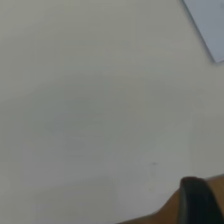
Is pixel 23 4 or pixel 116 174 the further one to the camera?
pixel 23 4

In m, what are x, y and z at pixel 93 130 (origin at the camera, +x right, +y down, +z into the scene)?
(-0.025, 0.024, 0.509)

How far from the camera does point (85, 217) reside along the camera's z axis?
46.6 centimetres

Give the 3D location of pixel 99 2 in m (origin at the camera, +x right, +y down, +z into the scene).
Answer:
(-0.019, -0.167, 0.592)

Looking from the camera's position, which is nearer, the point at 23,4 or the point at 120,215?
the point at 120,215

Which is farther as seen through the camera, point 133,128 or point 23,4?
point 23,4

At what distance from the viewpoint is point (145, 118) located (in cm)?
51.3

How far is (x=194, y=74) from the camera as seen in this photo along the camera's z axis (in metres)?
0.535

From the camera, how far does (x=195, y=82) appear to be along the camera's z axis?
1.739ft

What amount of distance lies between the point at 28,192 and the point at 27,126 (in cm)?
8.8

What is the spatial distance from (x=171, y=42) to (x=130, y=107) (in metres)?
0.118

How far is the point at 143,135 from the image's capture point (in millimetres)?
503

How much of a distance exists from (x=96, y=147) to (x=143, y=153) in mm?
61

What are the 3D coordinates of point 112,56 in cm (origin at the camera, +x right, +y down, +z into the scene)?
(0.1, -8.0, 55.2)

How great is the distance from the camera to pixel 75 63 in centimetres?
55.0

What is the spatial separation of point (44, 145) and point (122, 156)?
0.104 meters

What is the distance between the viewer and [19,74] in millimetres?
547

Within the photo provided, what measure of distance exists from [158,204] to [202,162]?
0.251ft

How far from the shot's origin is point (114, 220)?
461mm

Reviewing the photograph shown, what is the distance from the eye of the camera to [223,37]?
559mm
